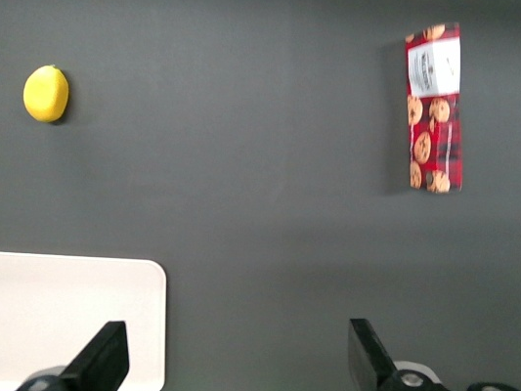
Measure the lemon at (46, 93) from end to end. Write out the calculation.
Real span ≈ 8.3 cm
Endpoints: (46, 65), (46, 122)
Span in pixels = 122 − 65 = 57 px
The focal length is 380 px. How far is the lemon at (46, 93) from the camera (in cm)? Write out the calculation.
Distance from the camera = focal length × real span / span in pixels = 380 × 8.3 / 57 = 55.3 cm
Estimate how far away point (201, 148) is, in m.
0.616
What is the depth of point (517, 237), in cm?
66.0
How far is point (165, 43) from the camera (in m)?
0.586
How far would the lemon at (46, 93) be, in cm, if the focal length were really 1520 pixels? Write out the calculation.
Distance from the camera = focal length × real span / span in pixels = 1520 × 8.3 / 57 = 221.3 cm
